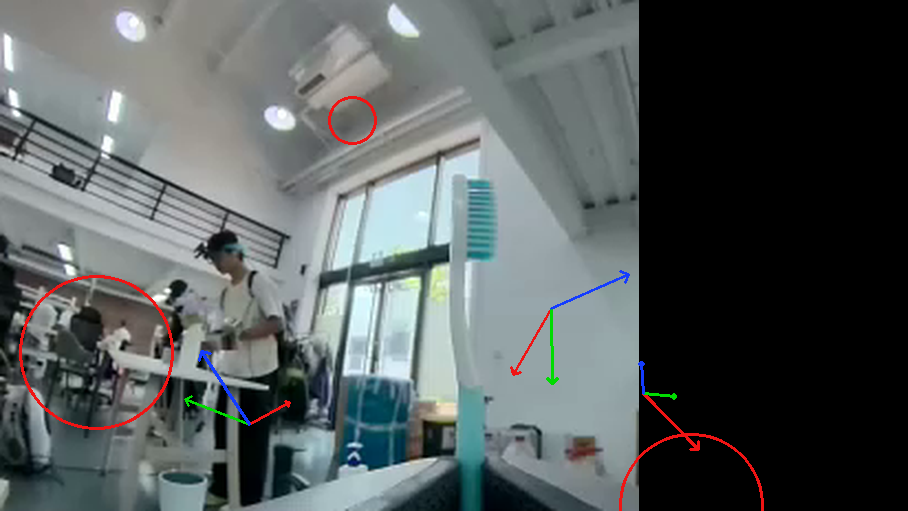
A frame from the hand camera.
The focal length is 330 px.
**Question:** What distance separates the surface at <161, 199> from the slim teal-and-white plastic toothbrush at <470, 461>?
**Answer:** 6.48 m.

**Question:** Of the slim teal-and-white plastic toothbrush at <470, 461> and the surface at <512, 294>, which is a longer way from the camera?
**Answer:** The surface at <512, 294>.

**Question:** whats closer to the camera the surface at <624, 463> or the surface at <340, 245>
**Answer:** The surface at <624, 463>.

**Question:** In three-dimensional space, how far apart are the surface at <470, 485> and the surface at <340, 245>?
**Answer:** 5.91 m.

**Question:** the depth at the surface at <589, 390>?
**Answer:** 1.91 m.

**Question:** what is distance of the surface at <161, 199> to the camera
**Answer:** 5.90 m.

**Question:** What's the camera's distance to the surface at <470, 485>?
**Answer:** 0.08 m.

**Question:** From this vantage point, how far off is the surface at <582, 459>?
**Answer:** 1.38 m.

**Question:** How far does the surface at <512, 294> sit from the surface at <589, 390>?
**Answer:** 1.20 m.

